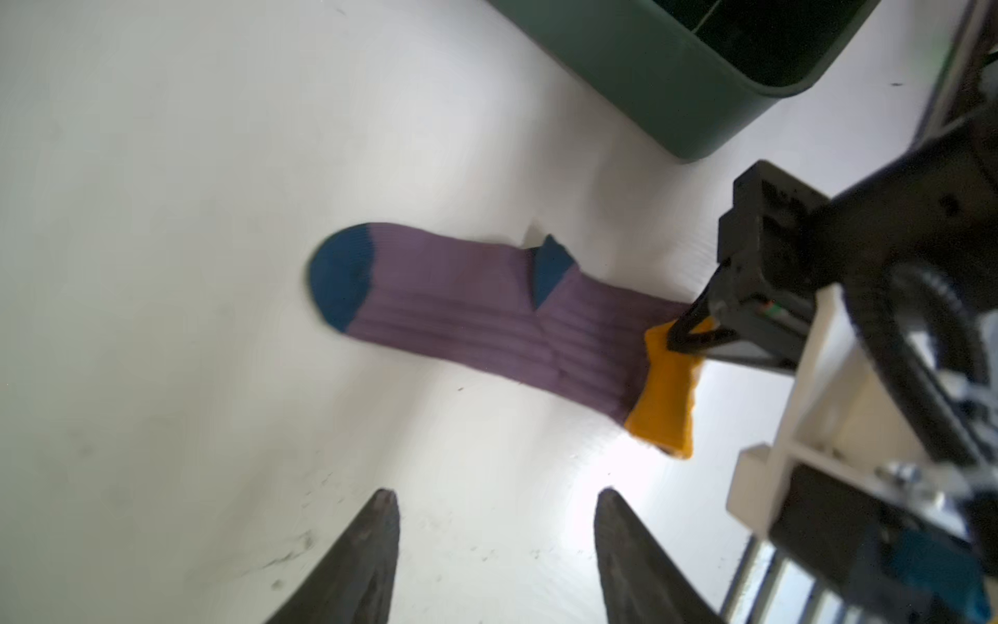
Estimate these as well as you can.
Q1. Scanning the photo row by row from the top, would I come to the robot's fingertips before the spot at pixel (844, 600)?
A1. Yes.

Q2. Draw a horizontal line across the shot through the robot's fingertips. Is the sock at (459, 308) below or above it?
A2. The sock at (459, 308) appears above the robot's fingertips in the shot.

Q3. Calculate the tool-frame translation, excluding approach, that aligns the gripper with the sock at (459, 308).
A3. Go 2.5 cm left and 2.3 cm down.

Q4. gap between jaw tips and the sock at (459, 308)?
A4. About 16.8 cm from the sock.

